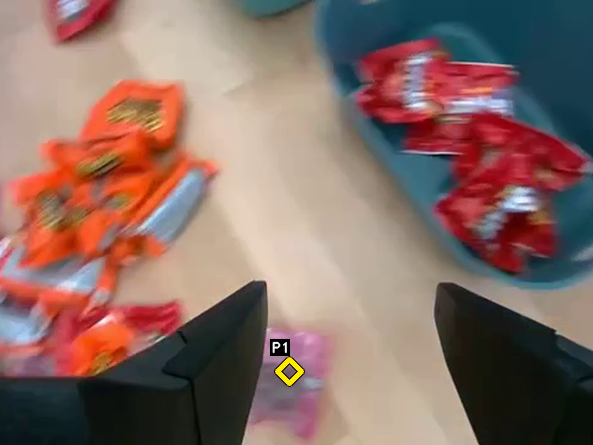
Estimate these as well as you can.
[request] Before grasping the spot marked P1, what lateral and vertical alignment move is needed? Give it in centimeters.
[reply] left by 3 and down by 12
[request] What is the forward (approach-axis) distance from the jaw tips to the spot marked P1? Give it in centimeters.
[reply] 11
